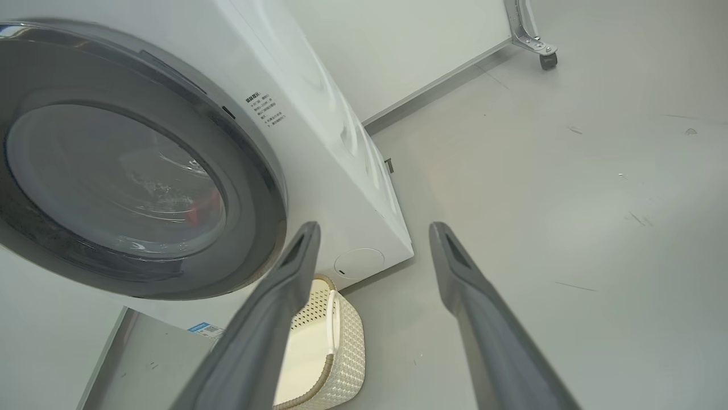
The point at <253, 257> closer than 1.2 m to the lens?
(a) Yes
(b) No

a

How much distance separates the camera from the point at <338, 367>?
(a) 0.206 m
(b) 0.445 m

b

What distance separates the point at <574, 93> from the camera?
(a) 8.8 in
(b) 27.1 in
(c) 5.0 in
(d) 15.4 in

b

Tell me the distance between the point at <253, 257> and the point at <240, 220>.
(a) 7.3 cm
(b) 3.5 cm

a

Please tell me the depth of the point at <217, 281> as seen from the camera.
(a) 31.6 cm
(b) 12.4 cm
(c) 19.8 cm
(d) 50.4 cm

d

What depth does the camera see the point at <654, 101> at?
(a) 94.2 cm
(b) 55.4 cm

b

